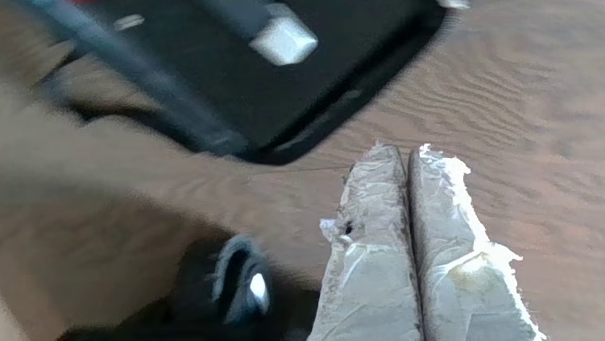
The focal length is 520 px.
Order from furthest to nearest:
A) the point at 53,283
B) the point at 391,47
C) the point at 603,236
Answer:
the point at 53,283, the point at 603,236, the point at 391,47

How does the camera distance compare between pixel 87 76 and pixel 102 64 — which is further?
pixel 87 76

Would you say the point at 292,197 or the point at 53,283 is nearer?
the point at 292,197

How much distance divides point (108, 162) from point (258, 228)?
0.189 metres

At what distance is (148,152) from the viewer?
61.7cm

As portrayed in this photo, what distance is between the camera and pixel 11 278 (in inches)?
30.70

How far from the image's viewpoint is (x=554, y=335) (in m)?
0.630

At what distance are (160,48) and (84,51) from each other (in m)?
0.056

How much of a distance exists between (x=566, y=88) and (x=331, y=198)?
271mm

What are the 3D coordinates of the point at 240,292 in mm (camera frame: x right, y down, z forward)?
(-66, 132, 566)

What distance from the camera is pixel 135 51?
0.393 meters

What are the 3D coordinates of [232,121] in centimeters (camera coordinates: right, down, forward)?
(-5.1, -3.5, 39.8)

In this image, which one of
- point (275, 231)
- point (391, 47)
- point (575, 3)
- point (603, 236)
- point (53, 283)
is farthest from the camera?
point (53, 283)

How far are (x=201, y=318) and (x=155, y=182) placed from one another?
18.3cm

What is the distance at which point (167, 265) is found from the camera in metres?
0.702

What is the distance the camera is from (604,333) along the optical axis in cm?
61.1

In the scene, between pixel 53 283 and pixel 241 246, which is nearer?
pixel 241 246

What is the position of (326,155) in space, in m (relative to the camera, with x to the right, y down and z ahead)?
(0.027, -0.015, 0.568)

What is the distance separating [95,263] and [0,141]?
192mm

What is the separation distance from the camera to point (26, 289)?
0.787m

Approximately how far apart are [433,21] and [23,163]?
0.542 m

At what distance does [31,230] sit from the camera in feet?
2.362

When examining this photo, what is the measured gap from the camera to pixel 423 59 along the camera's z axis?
0.493m
